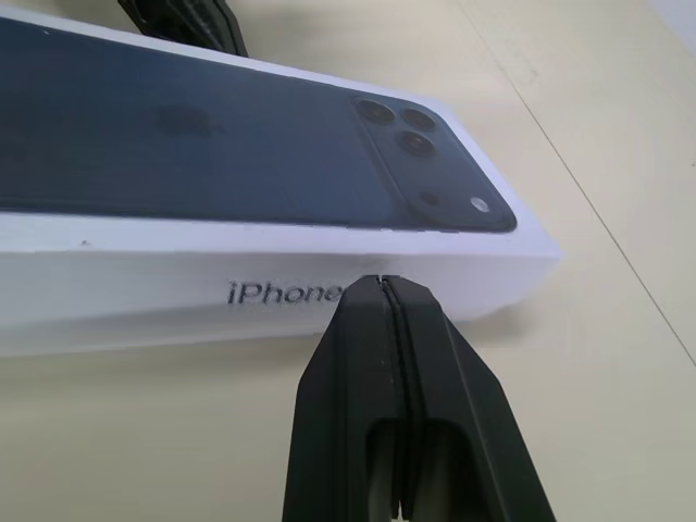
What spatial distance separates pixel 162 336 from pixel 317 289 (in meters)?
0.04

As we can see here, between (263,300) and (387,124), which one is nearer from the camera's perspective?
(263,300)

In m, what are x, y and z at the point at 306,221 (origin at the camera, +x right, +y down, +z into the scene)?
(-0.009, -0.009, 0.101)

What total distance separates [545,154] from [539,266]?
0.14 metres

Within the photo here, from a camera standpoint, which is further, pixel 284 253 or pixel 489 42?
pixel 489 42

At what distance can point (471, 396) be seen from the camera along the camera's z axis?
0.204 ft

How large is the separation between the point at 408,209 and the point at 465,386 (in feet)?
0.22

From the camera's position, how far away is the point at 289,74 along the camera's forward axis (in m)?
0.15

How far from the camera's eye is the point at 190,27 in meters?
0.18

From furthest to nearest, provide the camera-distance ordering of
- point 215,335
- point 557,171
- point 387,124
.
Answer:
point 557,171, point 387,124, point 215,335

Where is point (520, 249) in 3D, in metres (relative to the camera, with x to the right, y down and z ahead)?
(0.053, -0.003, 0.127)

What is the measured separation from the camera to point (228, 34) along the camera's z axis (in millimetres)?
189

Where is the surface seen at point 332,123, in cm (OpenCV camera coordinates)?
(-0.3, -4.4, 13.8)

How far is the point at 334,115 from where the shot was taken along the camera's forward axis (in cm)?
14.1

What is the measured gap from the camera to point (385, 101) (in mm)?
162

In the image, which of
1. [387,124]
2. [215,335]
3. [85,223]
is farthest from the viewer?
[387,124]

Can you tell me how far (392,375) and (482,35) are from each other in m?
0.31

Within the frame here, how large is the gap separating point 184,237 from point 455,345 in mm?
56

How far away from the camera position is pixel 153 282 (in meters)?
0.09

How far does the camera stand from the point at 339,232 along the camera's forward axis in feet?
0.34

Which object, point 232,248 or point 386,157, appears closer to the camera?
point 232,248

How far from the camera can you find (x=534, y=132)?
25.8cm

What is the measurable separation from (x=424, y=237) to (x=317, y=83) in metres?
0.07
